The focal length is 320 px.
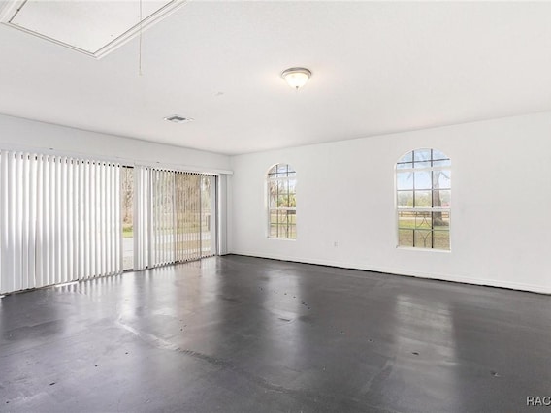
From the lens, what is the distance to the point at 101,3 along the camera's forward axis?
208 cm

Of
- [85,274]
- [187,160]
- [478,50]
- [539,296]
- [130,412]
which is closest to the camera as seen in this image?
[130,412]

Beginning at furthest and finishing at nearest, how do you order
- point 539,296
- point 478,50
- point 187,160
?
1. point 187,160
2. point 539,296
3. point 478,50

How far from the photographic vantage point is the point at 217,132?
588 centimetres

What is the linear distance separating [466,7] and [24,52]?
3.52 meters

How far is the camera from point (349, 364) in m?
2.63

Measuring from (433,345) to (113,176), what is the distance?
5837 millimetres

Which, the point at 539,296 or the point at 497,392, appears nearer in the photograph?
the point at 497,392

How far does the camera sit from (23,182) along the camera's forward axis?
5.07 meters

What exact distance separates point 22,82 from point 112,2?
2241 mm

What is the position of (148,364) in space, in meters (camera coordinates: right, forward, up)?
(-1.04, 2.70, -1.30)

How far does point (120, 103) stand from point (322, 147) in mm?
4017

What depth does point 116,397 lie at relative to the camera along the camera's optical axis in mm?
2241

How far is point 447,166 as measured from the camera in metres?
5.38

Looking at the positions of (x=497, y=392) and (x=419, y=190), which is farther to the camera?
(x=419, y=190)

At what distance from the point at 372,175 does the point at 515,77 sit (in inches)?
120

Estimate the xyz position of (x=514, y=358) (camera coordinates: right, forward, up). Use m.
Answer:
(2.04, 2.66, -1.29)

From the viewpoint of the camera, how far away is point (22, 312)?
4.04 metres

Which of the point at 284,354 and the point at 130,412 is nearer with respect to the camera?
the point at 130,412

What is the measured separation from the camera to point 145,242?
21.9 ft

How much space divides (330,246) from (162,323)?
4.03 meters

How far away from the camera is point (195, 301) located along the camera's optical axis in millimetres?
4391

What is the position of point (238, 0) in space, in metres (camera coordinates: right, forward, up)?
(-0.24, 2.10, 1.33)
